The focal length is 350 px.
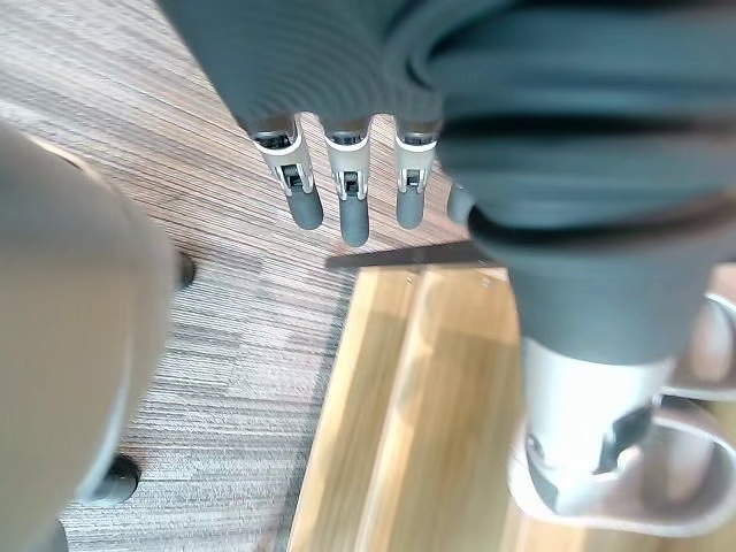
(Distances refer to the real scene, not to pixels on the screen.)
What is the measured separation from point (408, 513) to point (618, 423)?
34.3 centimetres

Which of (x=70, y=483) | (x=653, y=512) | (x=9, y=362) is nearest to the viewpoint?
(x=9, y=362)

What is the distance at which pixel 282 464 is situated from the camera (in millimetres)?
583

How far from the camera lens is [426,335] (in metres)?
0.38

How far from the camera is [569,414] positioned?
83mm

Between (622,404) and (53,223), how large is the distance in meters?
0.18

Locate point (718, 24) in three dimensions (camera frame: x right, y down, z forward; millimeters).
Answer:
(40, -30, 40)

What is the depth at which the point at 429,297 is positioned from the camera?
1.253 ft

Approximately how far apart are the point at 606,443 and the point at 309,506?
53.5 cm

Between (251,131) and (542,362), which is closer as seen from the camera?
(542,362)

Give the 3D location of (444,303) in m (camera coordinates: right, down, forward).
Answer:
(0.071, 0.019, 0.376)

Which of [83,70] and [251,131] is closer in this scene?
[251,131]

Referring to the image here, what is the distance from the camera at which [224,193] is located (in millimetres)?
523

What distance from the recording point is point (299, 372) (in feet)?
1.94

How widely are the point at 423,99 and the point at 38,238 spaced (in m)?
0.13

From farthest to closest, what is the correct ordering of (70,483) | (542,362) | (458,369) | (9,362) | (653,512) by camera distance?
(458,369)
(653,512)
(70,483)
(9,362)
(542,362)

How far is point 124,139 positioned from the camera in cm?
46.4

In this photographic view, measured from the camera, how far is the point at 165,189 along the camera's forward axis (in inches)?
19.19

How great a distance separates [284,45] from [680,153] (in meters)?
0.06

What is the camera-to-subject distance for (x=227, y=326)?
1.752ft

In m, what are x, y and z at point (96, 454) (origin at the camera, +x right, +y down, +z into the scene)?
(-0.115, 0.069, 0.141)

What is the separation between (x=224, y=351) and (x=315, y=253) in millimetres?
211
